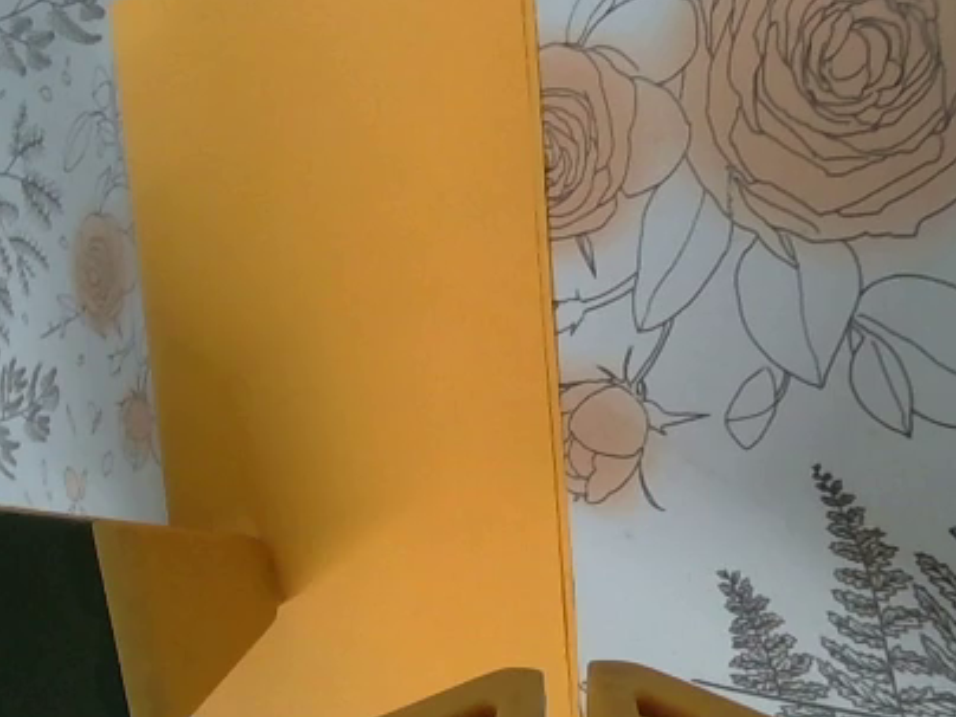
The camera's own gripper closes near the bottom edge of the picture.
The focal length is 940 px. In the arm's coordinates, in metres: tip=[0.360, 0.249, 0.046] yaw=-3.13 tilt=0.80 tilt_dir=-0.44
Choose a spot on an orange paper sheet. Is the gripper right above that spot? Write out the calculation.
Orange paper sheet: at (334, 143)
Spot straight below the gripper: (734, 620)
Offset right in the image ≈ -0.076 m
Offset up in the image ≈ 0.064 m
Image right, in the arm's axes = (cos(yaw), sin(yaw)) = (cos(-3.13), sin(-3.13)) = (-1.000, -0.012)
Image up, in the arm's axes = (-sin(yaw), cos(yaw)) = (0.012, -1.000)
Move = offset right * image right + offset up * image up = -0.076 * (-1.000, -0.012) + 0.064 * (0.012, -1.000) = (0.077, -0.063) m
Target = tip + move = (0.360, 0.249) + (0.077, -0.063) = (0.437, 0.186) m
Distance to move = sqrt(0.077^2 + (-0.063)^2) = 0.099 m
Lined up (within 0.02 m)? 0.099 >= 0.02, so no
